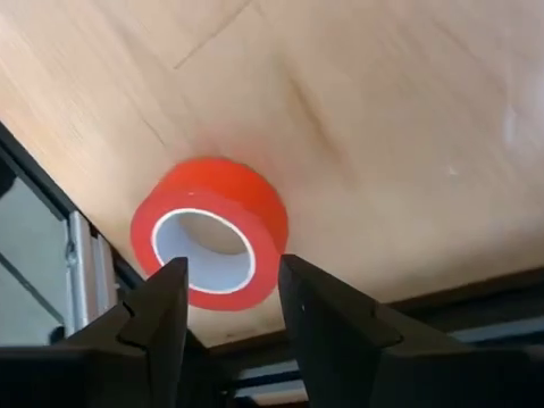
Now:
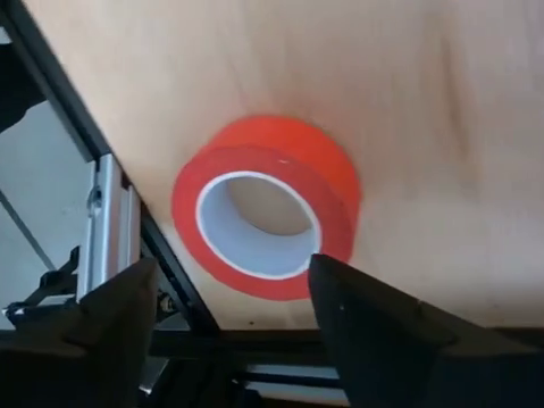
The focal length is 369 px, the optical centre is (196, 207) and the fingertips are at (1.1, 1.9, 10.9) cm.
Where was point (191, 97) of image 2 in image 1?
[128, 155]
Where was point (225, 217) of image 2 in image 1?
[180, 247]
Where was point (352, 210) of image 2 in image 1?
[278, 221]
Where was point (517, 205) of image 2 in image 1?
[393, 191]
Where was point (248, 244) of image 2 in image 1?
[205, 267]
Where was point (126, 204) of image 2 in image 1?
[98, 250]
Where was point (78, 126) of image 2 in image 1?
[47, 192]
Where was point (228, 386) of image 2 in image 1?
[218, 399]
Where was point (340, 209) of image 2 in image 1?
[263, 225]
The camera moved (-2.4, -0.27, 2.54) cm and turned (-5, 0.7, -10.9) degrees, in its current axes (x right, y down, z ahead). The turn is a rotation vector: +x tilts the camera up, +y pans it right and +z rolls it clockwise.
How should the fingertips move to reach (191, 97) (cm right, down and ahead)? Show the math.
In image 1: (128, 155)
Lens distortion: small
With the camera's turn undone = (128, 155) rotated by (5, -0.7, 10.9) degrees = (136, 109)
Parallax in x = 136 - 191 = -55 px
Pixels from centre = 136 - 196 = -60 px
Depth = (focal length * move right - pixels from centre * move ahead) / parallax = (369 * (-2.4) - (-60) * 2.54) / (-55) = (-885.6 - (-152.4)) / (-55) = -733.2 / (-55) = 13.3 cm
Right of the camera = (x - centre x) * depth / focal length = (191 - 196) * 13.3 / 369 = -0.2 cm
Down from the camera = (y - centre y) * depth / focal length = (97 - 207) * 13.3 / 369 = -4.0 cm
From the fingertips = (right, down, depth) - fingertips = (-0.2, -4.0, 13.3) - (1.1, 1.9, 10.9) = (-1.3, -5.9, 2.4) cm
Between the fingers? no
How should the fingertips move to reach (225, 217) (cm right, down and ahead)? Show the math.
In image 1: (180, 247)
Lens distortion: small
With the camera's turn undone = (180, 247) rotated by (5, -0.7, 10.9) degrees = (171, 211)
Parallax in x = 171 - 225 = -54 px
Pixels from centre = 171 - 196 = -25 px
Depth = (focal length * move right - pixels from centre * move ahead) / parallax = (369 * (-2.4) - (-25) * 2.54) / (-54) = (-885.6 - (-63.5)) / (-54) = -822.1 / (-54) = 15.2 cm
Right of the camera = (x - centre x) * depth / focal length = (225 - 196) * 15.2 / 369 = 1.2 cm
Down from the camera = (y - centre y) * depth / focal length = (217 - 207) * 15.2 / 369 = 0.4 cm
From the fingertips = (right, down, depth) - fingertips = (1.2, 0.4, 15.2) - (1.1, 1.9, 10.9) = (0.1, -1.5, 4.3) cm
Between the fingers? no
